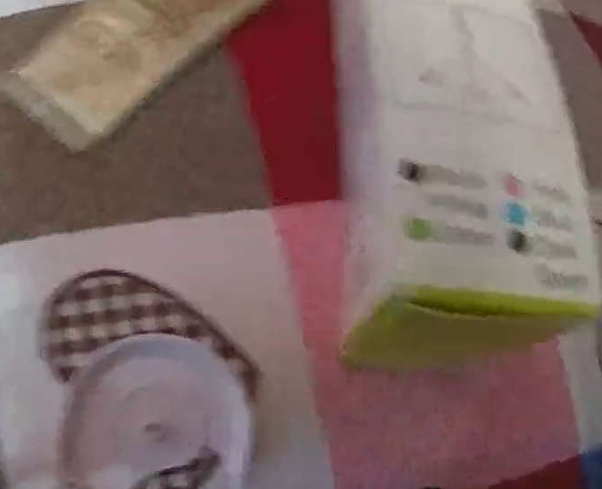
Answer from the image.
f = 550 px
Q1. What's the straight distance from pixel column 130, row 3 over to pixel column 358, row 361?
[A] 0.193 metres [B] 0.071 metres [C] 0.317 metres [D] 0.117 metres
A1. D

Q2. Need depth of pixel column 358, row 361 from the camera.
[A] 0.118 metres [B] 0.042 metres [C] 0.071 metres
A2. A

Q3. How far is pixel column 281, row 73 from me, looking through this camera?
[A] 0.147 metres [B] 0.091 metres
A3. A

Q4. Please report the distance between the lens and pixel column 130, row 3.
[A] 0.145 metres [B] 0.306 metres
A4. A

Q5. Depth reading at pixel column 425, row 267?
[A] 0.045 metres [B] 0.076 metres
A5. B

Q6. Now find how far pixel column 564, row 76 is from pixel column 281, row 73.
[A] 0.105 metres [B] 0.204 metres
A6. A

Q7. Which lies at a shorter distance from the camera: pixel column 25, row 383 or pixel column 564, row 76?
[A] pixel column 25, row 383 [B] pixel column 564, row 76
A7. A

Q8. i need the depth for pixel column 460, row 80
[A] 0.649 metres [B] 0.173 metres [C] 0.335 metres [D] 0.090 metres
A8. D

